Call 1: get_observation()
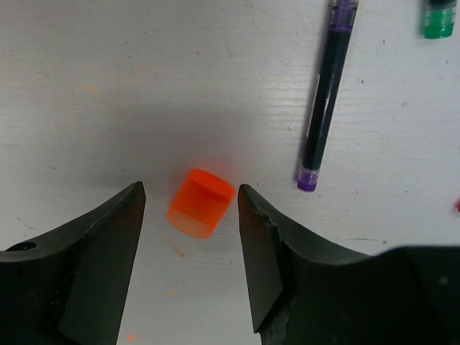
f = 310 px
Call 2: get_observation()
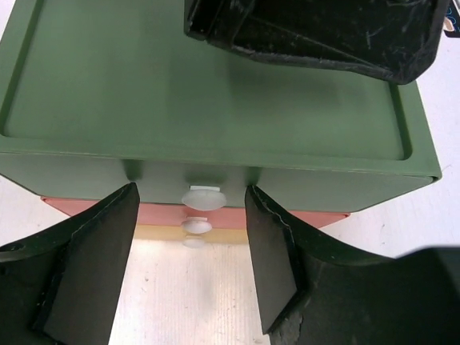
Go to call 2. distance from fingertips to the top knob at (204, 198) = 0.3 inches
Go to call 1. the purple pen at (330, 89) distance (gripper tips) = 3.1 inches
